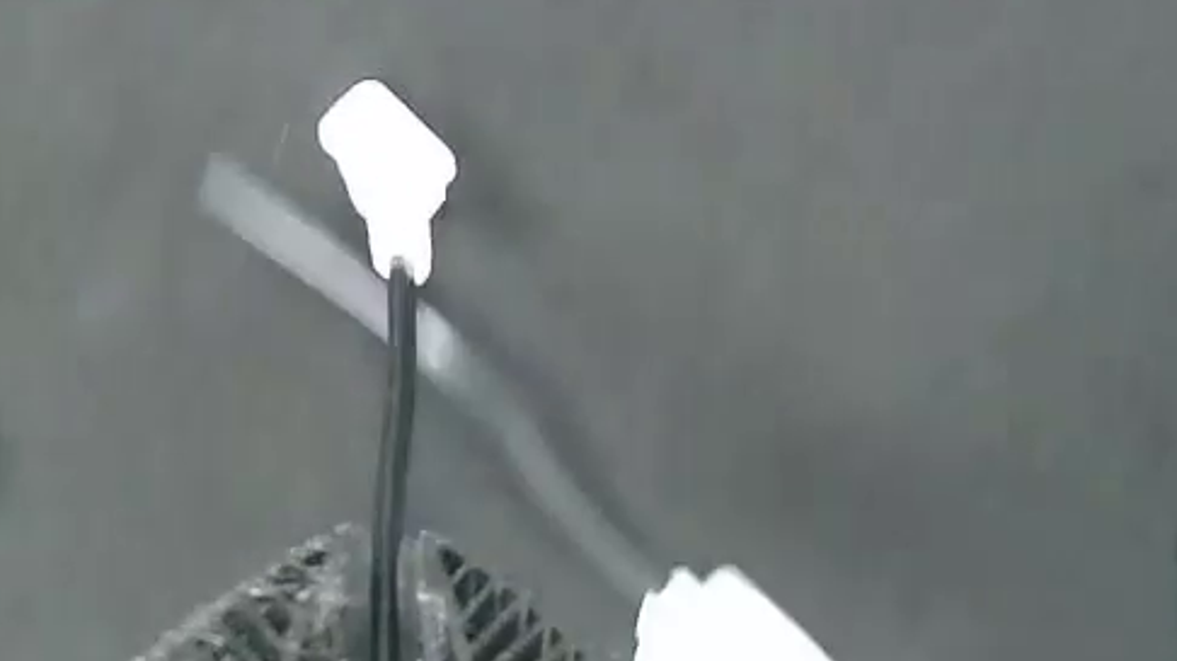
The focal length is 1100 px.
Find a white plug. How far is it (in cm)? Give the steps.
Position in the image: (398, 168)
Edge pixels: (357, 82), (431, 249)
Apparent size = √((431 - 357)² + (249 - 82)²) = 183 px
Physical size ≈ 3.4 cm
Depth = focal length × physical size / apparent size = 1100 × 3.4 / 183 = 20.4 cm
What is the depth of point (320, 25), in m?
0.21
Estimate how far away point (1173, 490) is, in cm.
23.9
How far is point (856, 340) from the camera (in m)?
0.23
